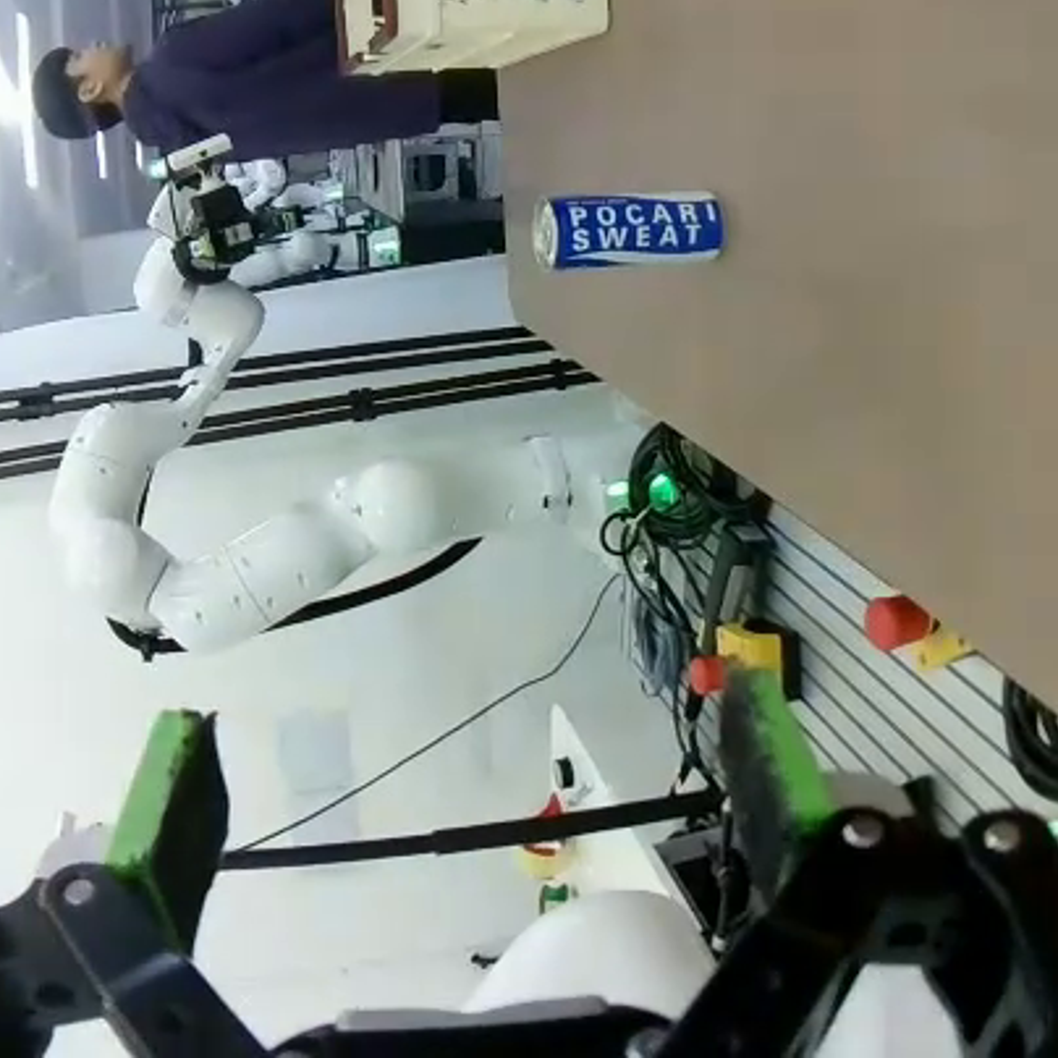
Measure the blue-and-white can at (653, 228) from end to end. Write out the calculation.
Physical span ≈ 13.8 cm
Edges: (534, 234), (723, 225)
Span in pixels = √((723 − 534)² + (234 − 225)²) = 189 px
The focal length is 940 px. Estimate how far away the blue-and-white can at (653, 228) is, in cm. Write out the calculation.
Distance = focal length × physical span ÷ span in pixels = 940 × 13.8 ÷ 189 = 68.6 cm
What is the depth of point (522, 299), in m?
1.197
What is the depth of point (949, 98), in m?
0.408
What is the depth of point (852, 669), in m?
0.789
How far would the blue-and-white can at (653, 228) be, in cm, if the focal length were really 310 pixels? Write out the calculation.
Distance = focal length × physical span ÷ span in pixels = 310 × 13.8 ÷ 189 = 22.6 cm
